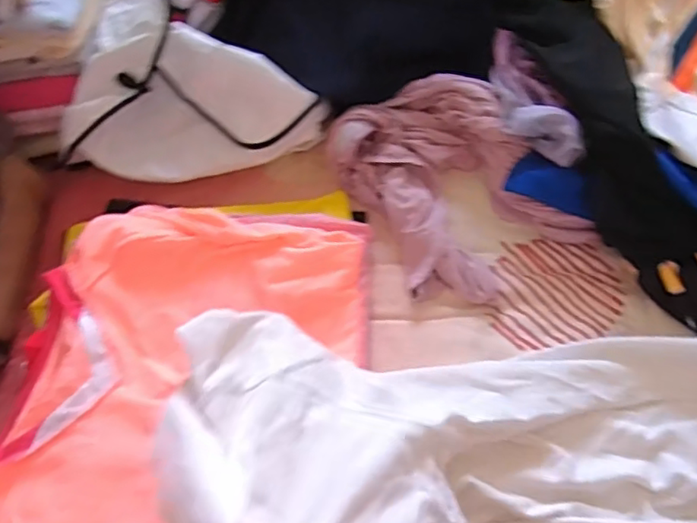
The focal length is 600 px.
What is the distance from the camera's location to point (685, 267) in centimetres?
55.3

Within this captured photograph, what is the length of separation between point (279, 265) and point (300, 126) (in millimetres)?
160

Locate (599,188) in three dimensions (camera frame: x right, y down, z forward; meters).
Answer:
(0.245, -0.072, 0.564)

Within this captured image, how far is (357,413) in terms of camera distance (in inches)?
18.93

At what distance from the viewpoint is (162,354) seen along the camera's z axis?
590 millimetres

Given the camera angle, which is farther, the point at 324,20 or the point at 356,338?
the point at 324,20

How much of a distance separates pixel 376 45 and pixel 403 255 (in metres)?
0.242

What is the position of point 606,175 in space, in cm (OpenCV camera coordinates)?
(25.0, -8.4, 56.0)

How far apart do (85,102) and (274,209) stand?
0.244 m

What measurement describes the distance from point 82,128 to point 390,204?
35.2 cm

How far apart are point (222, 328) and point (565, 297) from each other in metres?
0.338

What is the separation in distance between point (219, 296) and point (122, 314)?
0.305 feet

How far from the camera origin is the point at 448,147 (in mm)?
655

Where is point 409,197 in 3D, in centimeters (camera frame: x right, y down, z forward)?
(6.5, -6.9, 62.5)

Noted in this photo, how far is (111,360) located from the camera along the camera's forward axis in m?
0.581

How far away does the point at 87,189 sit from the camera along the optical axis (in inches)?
27.71

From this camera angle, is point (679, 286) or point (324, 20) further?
point (324, 20)

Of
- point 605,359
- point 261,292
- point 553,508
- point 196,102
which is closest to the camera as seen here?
point 553,508

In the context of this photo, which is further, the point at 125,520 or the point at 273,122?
the point at 273,122

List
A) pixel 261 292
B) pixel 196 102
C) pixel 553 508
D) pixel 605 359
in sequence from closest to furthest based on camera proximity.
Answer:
pixel 553 508, pixel 605 359, pixel 261 292, pixel 196 102

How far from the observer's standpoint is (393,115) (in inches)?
25.92

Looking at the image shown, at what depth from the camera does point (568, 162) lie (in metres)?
0.575

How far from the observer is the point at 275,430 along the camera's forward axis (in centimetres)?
44.4
